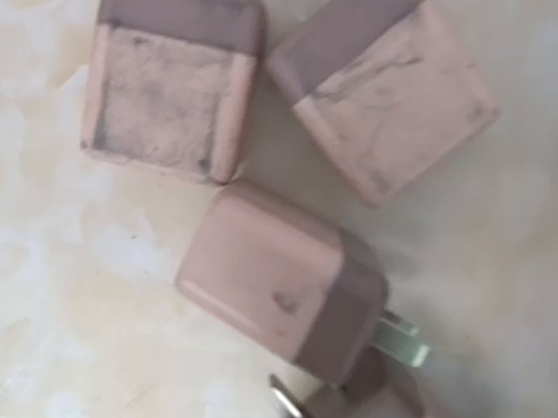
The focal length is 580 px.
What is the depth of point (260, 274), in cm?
12.6
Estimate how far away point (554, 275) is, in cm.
15.9
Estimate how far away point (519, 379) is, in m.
0.16
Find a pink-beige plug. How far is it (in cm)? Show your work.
Position in the image: (178, 32)
Edges: (96, 31), (258, 64)
Size in the image = sqrt((258 - 96)**2 + (64 - 31)**2) = 165 px
True size ~ 4.0 cm
Distance from the camera = focal length * true size / size in the image = 580 * 4.0 / 165 = 14.1 cm
